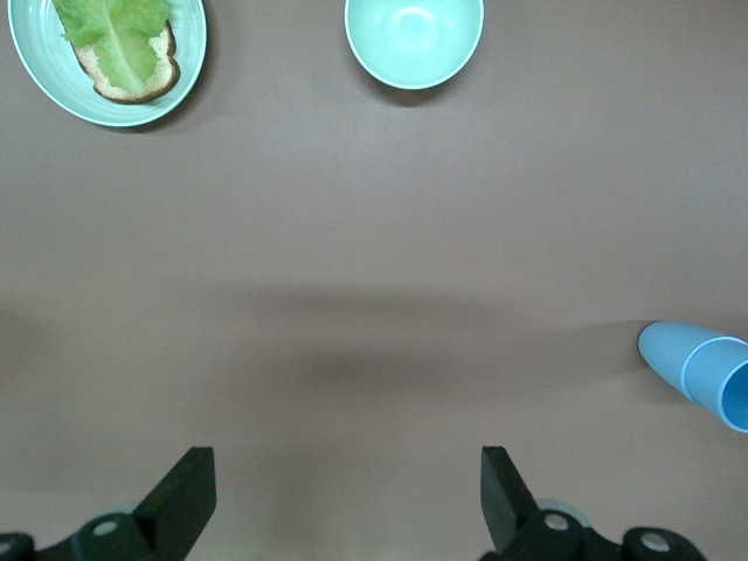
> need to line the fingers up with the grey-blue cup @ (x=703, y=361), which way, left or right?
right
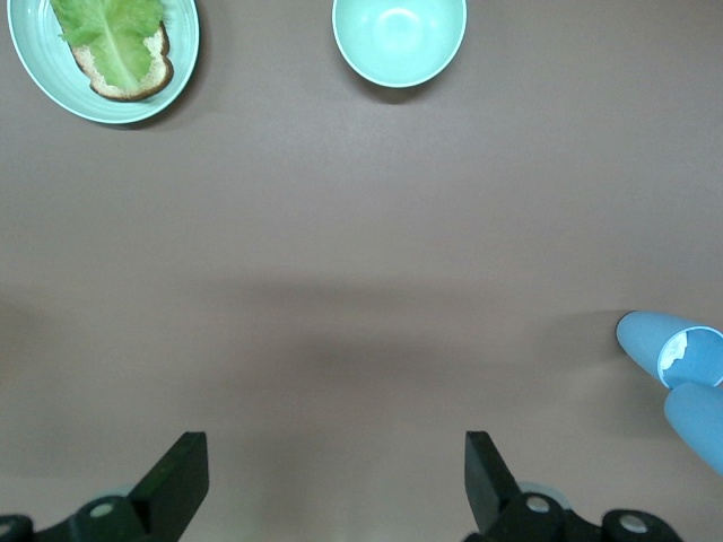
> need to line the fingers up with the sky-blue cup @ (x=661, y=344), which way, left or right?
right
